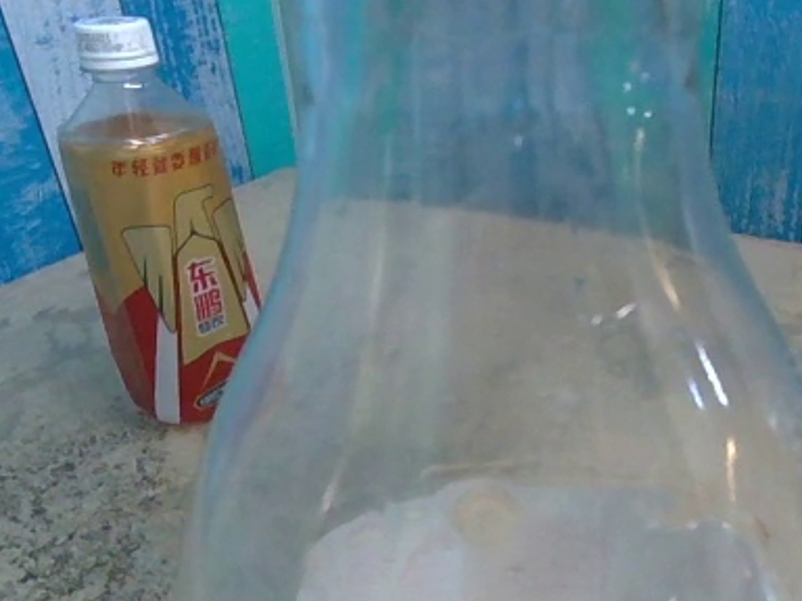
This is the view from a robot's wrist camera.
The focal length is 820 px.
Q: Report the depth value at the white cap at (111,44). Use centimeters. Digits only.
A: 33.4
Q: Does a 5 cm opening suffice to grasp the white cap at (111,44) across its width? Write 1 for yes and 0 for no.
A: 1
